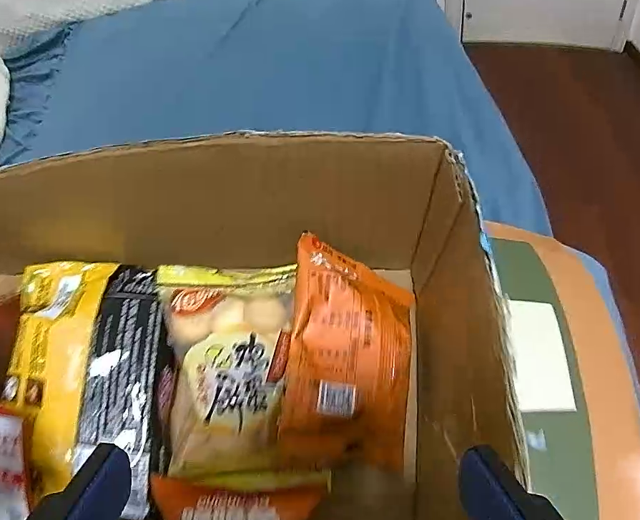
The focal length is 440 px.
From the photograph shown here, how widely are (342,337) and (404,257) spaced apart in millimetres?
69

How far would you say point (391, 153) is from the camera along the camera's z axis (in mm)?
183

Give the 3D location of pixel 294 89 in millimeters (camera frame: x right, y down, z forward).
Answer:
(-45, -330, 809)

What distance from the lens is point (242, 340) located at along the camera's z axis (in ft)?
0.669

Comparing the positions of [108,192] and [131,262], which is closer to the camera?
[108,192]

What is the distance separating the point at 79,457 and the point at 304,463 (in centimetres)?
11.3

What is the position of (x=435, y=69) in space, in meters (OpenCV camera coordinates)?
(0.224, -0.371, 0.778)

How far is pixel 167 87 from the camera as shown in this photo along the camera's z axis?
892 mm

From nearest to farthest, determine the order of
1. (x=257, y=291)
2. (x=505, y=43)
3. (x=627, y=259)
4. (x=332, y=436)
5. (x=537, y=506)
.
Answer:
(x=537, y=506)
(x=332, y=436)
(x=257, y=291)
(x=627, y=259)
(x=505, y=43)

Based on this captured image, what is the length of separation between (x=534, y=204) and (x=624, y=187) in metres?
0.811

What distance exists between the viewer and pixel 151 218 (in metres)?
0.217

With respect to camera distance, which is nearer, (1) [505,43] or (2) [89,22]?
(2) [89,22]

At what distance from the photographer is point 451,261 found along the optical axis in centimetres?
18.2

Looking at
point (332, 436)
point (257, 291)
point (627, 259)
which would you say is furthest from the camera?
point (627, 259)

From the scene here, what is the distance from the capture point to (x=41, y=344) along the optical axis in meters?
0.201

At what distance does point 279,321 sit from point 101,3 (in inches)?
56.06

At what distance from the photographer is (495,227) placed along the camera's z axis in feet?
1.061

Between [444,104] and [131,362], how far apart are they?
69.2 cm

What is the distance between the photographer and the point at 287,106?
788mm

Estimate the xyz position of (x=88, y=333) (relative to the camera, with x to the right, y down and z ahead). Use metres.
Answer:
(-0.122, 0.036, 0.207)

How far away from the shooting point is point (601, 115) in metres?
1.288

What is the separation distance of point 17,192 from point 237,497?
194 millimetres

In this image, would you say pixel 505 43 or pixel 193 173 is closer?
pixel 193 173
